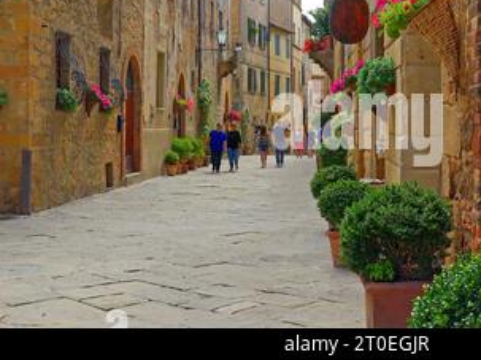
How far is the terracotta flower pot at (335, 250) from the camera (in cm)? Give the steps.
Opposite edges: (332, 229), (339, 267)
Actual span ~ 33.2 cm
Span in pixels = sqrt((339 - 332)**2 + (267 - 229)**2) = 39 px
Focal length ~ 800 px
Distance from the camera = focal length * actual span / span in pixels = 800 * 33.2 / 39 = 681.0 cm
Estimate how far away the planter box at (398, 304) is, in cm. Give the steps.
Opposite edges: (363, 285), (425, 285)
Actual span ~ 33.2 cm
Span in pixels = 425 - 363 = 62 px
Distance from the camera = focal length * actual span / span in pixels = 800 * 33.2 / 62 = 428.4 cm
